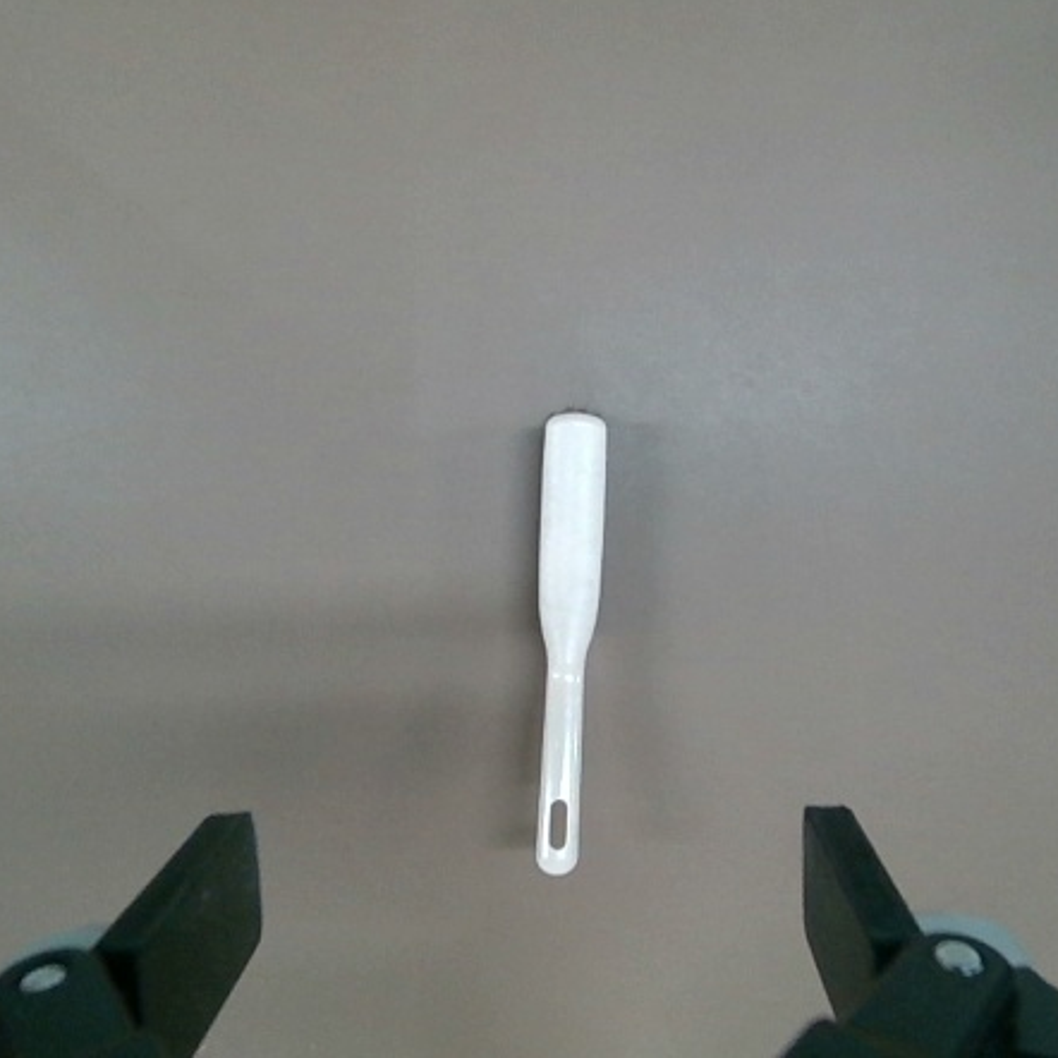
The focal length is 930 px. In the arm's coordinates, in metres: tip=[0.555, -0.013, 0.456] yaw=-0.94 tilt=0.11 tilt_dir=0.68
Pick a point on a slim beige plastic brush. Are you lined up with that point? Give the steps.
Slim beige plastic brush: pixel (566, 628)
Spot straight below the gripper: (573, 581)
Error right in the image: about -0.005 m
Error up in the image: about -0.029 m
Image right, in the arm's axes = (cos(yaw), sin(yaw)) = (cos(-0.94), sin(-0.94)) = (0.590, -0.808)
Image up, in the arm's axes = (-sin(yaw), cos(yaw)) = (0.808, 0.590)
Move = error right * image right + error up * image up = -0.005 * (0.590, -0.808) + (-0.029) * (0.808, 0.590) = (-0.026, -0.013) m
Goal = tip + move = (0.555, -0.013) + (-0.026, -0.013) = (0.529, -0.026) m
Length of the move = sqrt((-0.026)^2 + (-0.013)^2) = 0.029 m
Lined up (within 0.02 m)? 0.029 >= 0.02, so no
